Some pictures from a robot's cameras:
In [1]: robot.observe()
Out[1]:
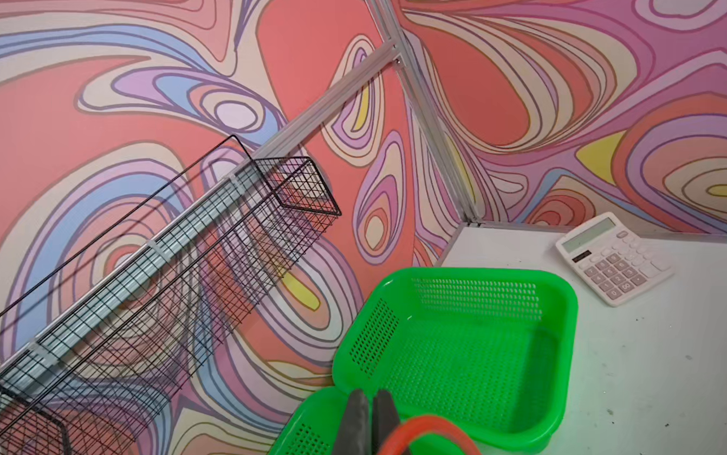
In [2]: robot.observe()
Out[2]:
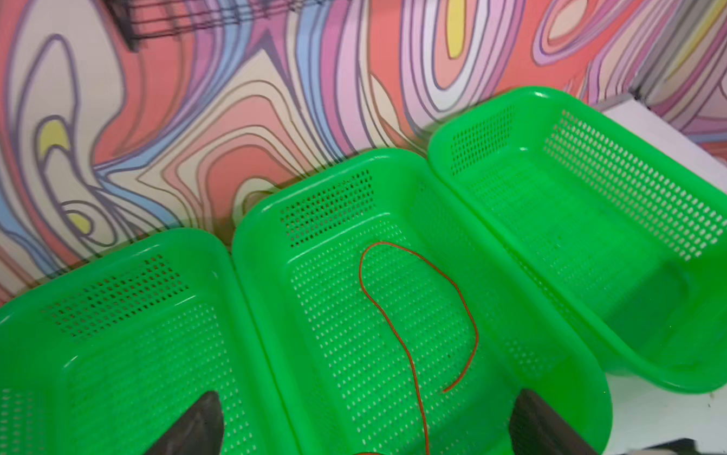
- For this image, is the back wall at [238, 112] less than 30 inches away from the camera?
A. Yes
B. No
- A.
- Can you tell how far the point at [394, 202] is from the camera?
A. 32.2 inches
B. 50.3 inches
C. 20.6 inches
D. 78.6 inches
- C.
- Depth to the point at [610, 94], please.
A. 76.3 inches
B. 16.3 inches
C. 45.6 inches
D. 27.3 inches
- D.
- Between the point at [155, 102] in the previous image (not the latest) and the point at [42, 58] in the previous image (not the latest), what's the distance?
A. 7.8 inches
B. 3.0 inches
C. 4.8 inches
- C.
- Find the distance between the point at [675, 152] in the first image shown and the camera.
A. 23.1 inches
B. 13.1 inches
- A.
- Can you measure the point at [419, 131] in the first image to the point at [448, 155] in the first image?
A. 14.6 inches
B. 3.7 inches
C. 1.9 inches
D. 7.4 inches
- B.
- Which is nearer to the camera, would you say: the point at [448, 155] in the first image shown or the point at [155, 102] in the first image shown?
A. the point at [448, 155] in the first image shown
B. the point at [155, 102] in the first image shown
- B.
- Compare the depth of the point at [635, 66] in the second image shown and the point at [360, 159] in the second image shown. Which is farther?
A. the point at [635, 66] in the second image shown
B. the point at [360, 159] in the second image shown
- A.
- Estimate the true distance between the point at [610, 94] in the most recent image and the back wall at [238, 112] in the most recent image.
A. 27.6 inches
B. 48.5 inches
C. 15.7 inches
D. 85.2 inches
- A.
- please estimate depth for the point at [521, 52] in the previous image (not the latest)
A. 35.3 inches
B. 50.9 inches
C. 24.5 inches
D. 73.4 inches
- C.
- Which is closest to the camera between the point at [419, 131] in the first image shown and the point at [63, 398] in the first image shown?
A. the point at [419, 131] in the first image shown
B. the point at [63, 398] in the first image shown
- B.
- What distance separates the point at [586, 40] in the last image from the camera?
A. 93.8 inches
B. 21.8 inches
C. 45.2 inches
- B.
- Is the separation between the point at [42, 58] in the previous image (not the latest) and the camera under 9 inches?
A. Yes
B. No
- B.
